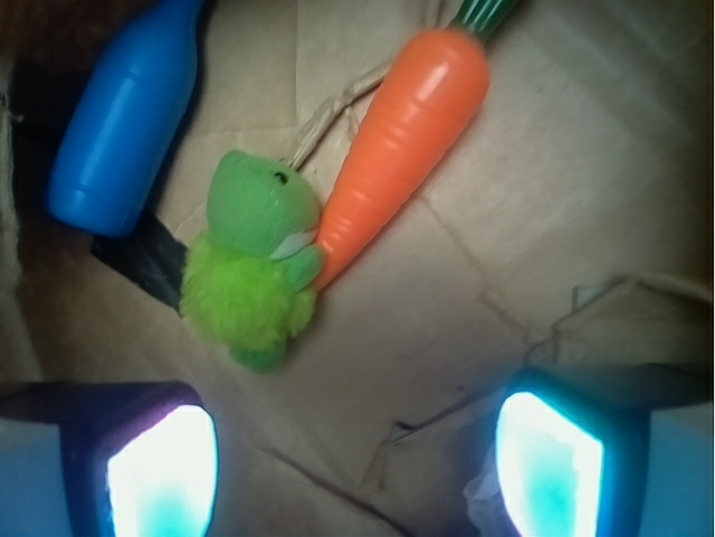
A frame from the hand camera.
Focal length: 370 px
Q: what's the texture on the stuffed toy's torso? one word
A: Fuzzy
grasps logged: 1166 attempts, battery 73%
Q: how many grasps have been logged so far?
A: 1166 grasp attempts have been logged.
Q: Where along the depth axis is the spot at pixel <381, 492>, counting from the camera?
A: Around 5.5 inches.
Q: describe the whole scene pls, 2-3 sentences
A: A green plush toy with a fuzzy body lies on creased brown cardboard-like material, touching the tip of an orange plastic carrot. A blue bottle- or pin-shaped plastic object is at the upper left. Two gripper fingers with brightly glowing cyan-white tips come in at the bottom left and right.
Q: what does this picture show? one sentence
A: A gripper's view of a green plush toy, an orange toy carrot and a blue bottle- or pin-shaped object on a creased brown surface.
